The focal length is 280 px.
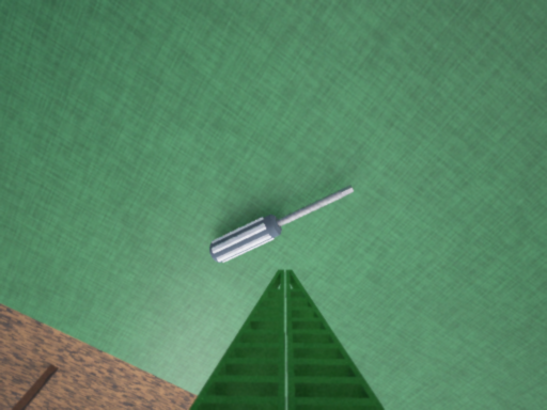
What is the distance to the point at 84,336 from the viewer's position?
1.046 ft

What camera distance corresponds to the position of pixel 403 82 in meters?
0.222

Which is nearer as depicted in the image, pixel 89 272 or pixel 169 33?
pixel 169 33

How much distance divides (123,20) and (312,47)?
147 mm

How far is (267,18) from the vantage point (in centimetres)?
20.9

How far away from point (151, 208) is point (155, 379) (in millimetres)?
1519

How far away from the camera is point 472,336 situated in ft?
1.016

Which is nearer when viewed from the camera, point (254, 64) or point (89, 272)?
point (254, 64)

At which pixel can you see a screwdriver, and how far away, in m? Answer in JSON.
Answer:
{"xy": [264, 230], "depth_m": 0.245}

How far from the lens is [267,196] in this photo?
0.844ft

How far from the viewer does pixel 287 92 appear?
8.90 inches

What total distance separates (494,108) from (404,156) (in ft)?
0.257

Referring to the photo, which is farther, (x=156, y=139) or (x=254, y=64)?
(x=156, y=139)

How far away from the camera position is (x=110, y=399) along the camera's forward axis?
1455mm

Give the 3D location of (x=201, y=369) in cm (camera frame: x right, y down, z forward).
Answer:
(-8.7, 20.0, 33.4)

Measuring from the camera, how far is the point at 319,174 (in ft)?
0.817

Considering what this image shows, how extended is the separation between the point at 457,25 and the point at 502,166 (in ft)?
0.410

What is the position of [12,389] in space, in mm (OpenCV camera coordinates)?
(-1367, 964, 1440)
